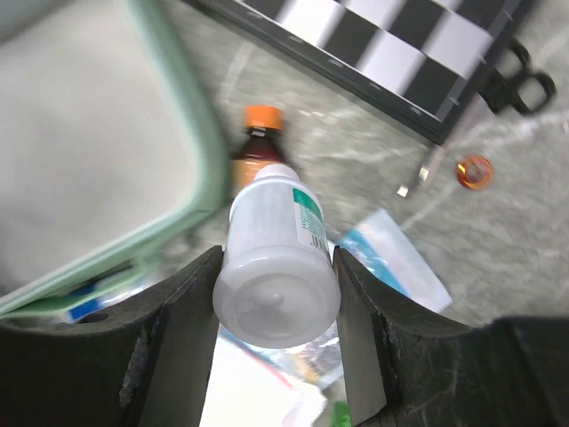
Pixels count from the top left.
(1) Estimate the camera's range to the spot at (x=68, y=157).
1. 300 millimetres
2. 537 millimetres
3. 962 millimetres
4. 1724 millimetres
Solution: 1
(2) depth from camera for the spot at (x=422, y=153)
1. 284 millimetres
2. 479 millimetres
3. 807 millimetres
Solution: 1
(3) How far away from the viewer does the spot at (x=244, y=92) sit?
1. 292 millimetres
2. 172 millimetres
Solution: 1
